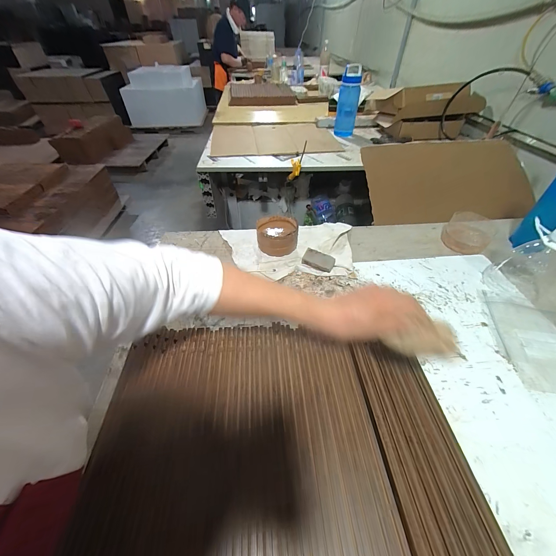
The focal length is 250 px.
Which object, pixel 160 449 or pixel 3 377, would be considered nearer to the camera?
pixel 3 377

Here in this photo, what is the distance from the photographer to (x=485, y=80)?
1.057m

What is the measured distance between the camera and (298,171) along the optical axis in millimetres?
1034

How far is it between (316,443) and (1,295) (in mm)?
328

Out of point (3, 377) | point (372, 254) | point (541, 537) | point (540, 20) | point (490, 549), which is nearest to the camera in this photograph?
point (3, 377)

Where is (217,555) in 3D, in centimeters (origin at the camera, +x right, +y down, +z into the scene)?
(-6.0, 27.3, 24.3)

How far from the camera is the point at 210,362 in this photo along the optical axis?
379 millimetres

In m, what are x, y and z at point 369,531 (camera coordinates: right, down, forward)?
(0.094, 0.261, 0.254)

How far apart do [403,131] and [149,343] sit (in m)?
1.463

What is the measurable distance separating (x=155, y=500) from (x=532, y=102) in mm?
1604

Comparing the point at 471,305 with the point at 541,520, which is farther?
the point at 471,305

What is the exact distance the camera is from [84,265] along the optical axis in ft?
0.673

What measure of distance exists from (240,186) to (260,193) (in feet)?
0.437

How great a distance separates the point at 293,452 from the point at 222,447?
3.40 inches

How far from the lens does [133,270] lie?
0.791ft

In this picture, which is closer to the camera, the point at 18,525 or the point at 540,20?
the point at 18,525

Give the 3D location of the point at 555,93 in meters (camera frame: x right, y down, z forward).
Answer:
(0.966, -0.640, 0.857)

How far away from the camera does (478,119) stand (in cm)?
120.4

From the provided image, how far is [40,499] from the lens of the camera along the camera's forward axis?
188 millimetres

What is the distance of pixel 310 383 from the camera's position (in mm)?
358

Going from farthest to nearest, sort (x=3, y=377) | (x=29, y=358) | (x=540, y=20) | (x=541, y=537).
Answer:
(x=540, y=20) → (x=541, y=537) → (x=29, y=358) → (x=3, y=377)

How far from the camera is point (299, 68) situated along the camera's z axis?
7.318 ft

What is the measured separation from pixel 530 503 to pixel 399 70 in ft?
8.053
